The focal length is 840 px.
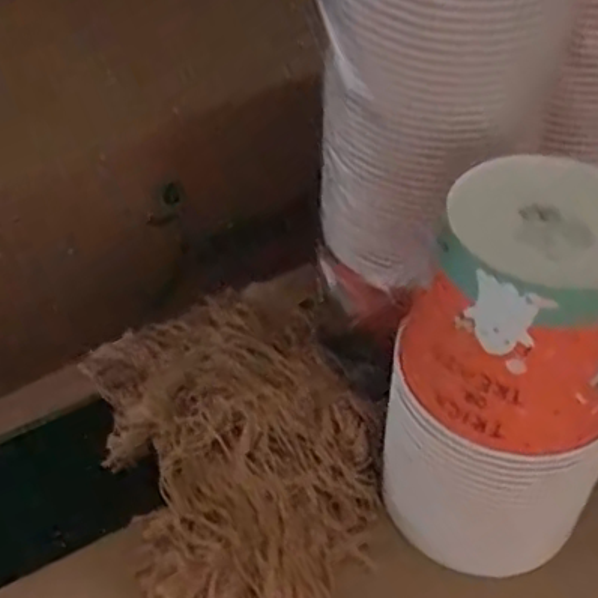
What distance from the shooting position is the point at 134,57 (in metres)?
0.532

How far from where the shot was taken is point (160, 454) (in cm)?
66.4

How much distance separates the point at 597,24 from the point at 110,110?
33.6 cm

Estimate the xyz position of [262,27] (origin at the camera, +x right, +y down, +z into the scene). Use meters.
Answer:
(-0.027, -0.197, 0.610)

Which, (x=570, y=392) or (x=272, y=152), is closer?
(x=570, y=392)

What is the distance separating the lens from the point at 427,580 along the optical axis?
0.630m

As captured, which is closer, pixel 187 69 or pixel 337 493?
pixel 187 69

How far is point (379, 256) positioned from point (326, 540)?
22.6 centimetres

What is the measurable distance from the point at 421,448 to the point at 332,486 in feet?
0.316

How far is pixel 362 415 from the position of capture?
67.9 cm

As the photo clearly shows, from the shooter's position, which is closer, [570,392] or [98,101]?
[570,392]

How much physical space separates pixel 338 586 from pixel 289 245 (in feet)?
1.084

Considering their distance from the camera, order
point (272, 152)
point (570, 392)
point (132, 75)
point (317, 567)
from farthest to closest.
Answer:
point (272, 152) > point (317, 567) > point (132, 75) > point (570, 392)

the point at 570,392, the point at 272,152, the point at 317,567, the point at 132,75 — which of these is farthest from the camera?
the point at 272,152

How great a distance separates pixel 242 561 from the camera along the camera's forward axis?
24.39 inches

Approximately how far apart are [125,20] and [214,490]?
1.146ft

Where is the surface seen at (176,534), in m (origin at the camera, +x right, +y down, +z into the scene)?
(-0.094, 0.180, 0.643)

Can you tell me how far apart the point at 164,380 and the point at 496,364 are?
329mm

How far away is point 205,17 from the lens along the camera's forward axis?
1.776ft

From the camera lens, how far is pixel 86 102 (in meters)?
0.554

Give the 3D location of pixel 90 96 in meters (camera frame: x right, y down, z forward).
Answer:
(-0.136, -0.132, 0.549)

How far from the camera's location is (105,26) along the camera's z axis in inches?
19.27

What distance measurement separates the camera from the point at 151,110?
1.976 feet
